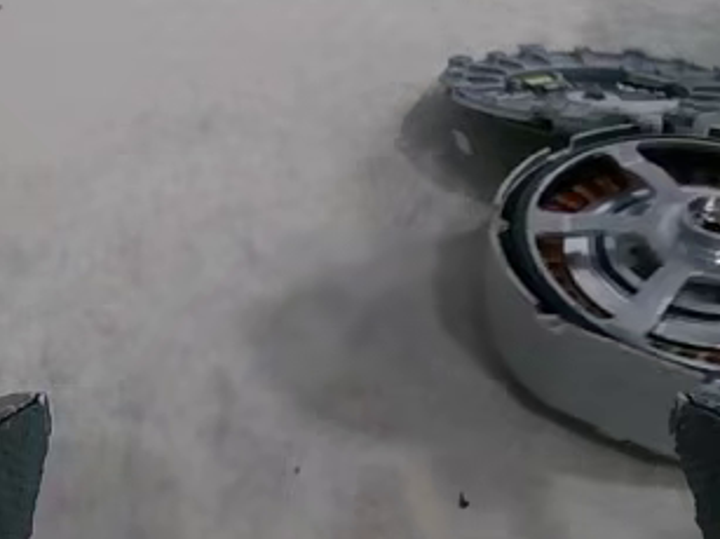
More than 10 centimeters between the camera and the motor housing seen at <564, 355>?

yes

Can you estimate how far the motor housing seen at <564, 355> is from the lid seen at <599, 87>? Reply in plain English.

From the lid seen at <599, 87> to the motor housing seen at <564, 355> it is 11.1 centimeters.

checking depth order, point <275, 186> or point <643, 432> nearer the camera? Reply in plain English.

When point <275, 186> and point <643, 432> are compared by distance to the camera, the closer is point <643, 432>.

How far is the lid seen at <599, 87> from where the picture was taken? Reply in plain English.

From the lens, the lid seen at <599, 87> is about 27.2 centimeters away.

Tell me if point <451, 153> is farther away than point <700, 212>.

yes

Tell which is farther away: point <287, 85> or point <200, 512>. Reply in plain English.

Comparing point <200, 512> and point <287, 85>, the more distant object is point <287, 85>.

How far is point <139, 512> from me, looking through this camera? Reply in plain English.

The range from the camera to point <139, 512> is 18.5 centimeters.

